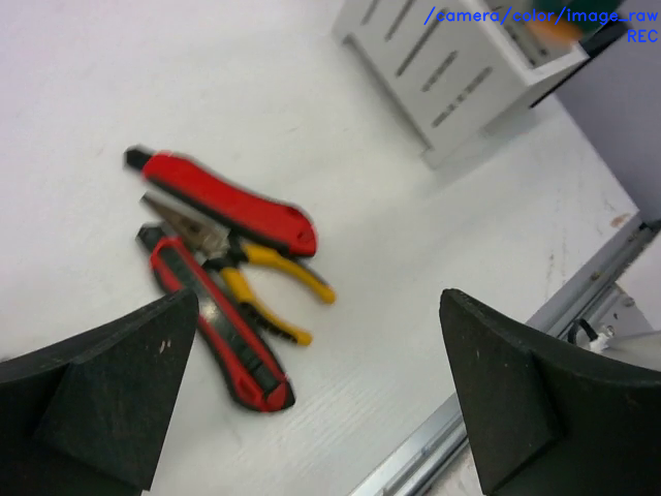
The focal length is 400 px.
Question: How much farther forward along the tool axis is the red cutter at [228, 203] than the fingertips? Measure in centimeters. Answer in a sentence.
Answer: Measured along the approach axis, the fingertips are short of the red cutter at [228, 203] by 13.9 cm.

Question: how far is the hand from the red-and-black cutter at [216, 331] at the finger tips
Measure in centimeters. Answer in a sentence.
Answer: The gap between the jaw tips and the red-and-black cutter at [216, 331] is about 14.5 cm.

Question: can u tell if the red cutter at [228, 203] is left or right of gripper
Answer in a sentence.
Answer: Horizontally, the red cutter at [228, 203] is offset from the gripper to the left.

